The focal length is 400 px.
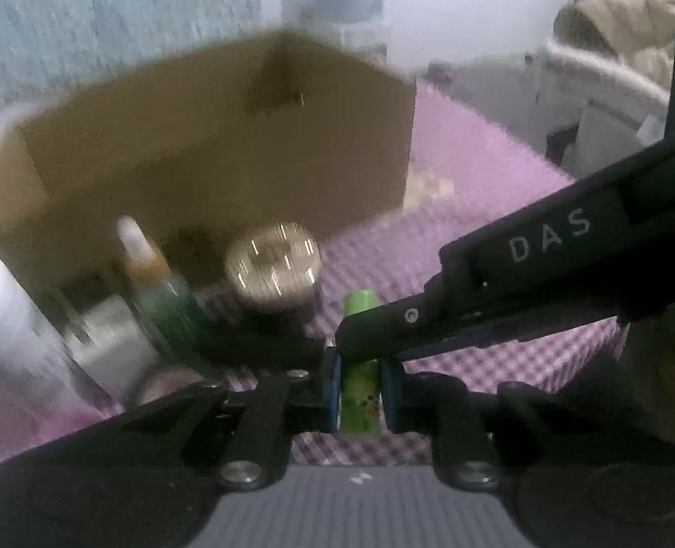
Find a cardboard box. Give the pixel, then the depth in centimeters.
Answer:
[228,151], 22.0 centimeters

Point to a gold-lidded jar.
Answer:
(274, 268)

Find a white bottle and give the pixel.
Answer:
[0,325]

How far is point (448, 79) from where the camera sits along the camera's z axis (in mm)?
1798

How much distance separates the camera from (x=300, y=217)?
0.929 feet

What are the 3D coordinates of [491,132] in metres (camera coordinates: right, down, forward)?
(0.174, -0.163, 0.418)

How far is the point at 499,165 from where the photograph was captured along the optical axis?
37.0cm

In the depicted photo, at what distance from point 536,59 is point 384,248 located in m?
0.617

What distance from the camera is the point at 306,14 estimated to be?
1407mm

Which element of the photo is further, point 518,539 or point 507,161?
point 507,161

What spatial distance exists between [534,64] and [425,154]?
0.481 m

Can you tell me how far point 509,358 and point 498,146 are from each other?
0.263 m

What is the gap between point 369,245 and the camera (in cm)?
29.7

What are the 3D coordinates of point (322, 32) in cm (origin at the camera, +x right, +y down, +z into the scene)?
(-7.1, -94.6, 137.9)

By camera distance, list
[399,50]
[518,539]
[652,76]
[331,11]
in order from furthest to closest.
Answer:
1. [399,50]
2. [331,11]
3. [652,76]
4. [518,539]

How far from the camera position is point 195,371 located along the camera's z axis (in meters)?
0.230

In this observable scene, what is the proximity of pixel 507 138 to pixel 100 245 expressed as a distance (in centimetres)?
40.8

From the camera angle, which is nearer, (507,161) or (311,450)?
(311,450)

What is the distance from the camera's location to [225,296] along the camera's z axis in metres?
0.270

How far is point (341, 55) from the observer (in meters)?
0.313
